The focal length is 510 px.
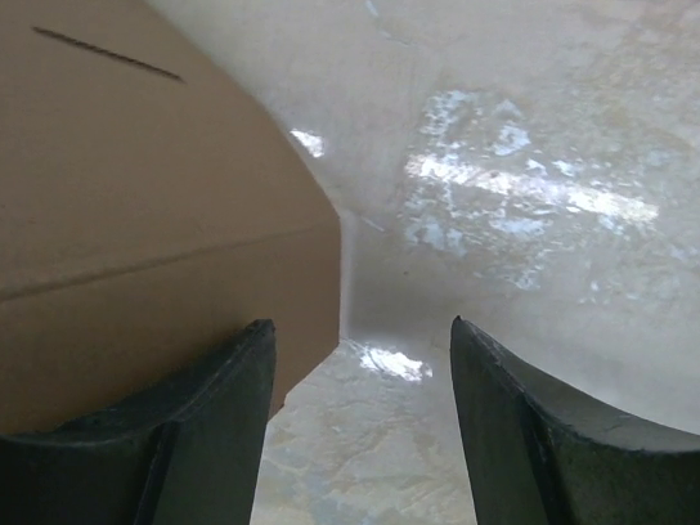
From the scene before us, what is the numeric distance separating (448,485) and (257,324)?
0.152m

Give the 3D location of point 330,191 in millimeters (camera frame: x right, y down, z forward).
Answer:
(-9, -34, 241)

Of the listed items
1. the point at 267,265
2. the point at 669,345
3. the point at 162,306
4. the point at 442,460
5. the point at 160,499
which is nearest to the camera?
the point at 160,499

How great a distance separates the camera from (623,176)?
0.697 feet

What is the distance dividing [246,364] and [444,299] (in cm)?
13.8

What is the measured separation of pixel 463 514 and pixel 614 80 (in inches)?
8.16

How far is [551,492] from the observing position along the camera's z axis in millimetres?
67

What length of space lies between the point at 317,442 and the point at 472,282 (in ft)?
0.360

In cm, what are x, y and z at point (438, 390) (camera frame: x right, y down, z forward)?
(4.1, 6.0, 23.5)

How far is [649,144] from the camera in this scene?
0.210m

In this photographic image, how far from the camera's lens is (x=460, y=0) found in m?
0.223

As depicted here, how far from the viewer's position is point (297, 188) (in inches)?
8.75

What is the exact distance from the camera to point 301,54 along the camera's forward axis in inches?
9.46

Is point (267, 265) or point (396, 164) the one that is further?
point (396, 164)

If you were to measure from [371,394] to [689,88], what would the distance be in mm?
193

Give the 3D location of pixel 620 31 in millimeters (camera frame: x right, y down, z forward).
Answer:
(115, -98, 210)

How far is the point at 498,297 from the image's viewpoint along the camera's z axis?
0.227 meters

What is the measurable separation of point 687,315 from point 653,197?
0.173ft

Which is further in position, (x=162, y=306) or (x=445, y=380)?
(x=445, y=380)

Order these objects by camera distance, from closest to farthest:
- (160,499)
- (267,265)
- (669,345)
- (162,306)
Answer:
(160,499) < (162,306) < (267,265) < (669,345)

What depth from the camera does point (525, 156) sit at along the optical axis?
22.1 cm

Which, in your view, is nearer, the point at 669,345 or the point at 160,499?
the point at 160,499

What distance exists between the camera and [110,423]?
0.074 meters
